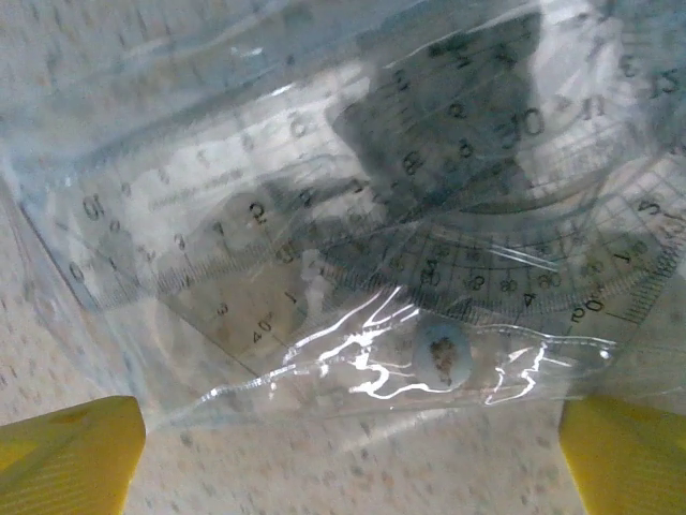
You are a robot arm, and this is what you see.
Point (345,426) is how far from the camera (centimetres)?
about 10.7 cm
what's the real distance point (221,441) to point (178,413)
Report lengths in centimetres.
about 1.5 cm
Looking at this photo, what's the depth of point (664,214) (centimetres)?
about 7.3 cm
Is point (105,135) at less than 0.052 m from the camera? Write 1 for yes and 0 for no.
0
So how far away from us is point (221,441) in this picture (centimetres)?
about 11.9 cm
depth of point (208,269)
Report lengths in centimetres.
about 9.8 cm
